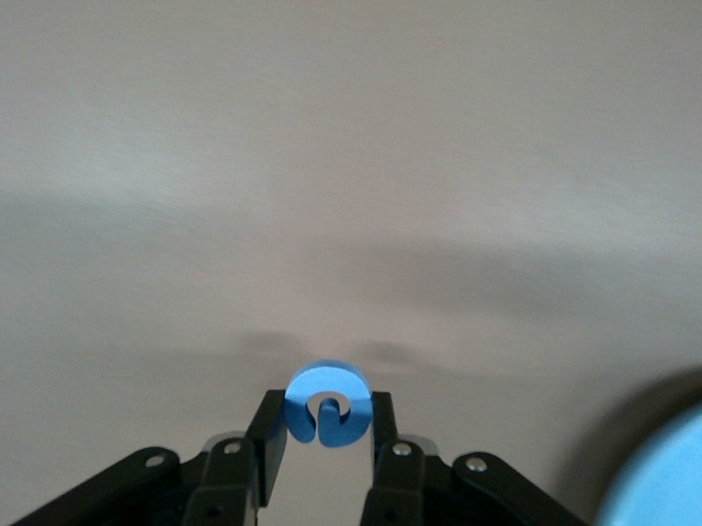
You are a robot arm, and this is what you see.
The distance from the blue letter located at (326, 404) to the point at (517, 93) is 6.4 inches.
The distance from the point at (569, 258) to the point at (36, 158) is 10.1 inches.
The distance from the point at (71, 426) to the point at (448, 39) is 10.2 inches.
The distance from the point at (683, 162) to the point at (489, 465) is 7.3 inches.
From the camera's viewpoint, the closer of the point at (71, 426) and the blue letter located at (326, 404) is the blue letter located at (326, 404).
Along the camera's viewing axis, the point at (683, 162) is 8.0 inches out.
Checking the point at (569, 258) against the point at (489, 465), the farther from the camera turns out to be the point at (569, 258).
